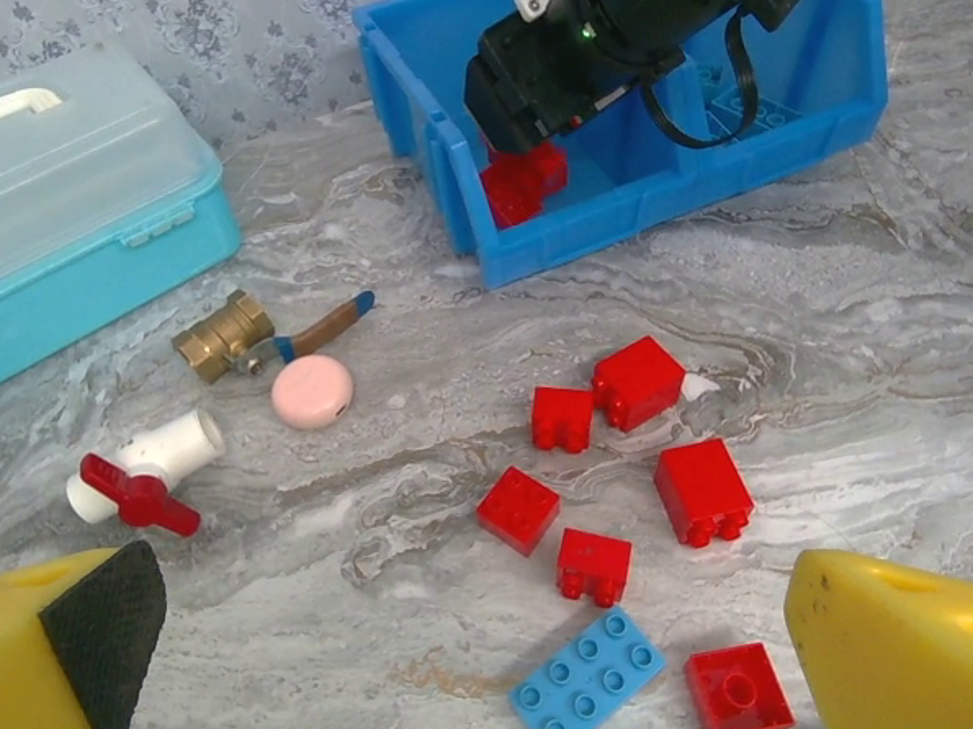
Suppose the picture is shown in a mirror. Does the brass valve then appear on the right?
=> Yes.
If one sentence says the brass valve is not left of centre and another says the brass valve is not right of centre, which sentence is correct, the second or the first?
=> The second.
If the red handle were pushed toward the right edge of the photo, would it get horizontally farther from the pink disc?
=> No.
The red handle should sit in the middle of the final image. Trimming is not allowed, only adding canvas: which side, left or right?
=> Left.
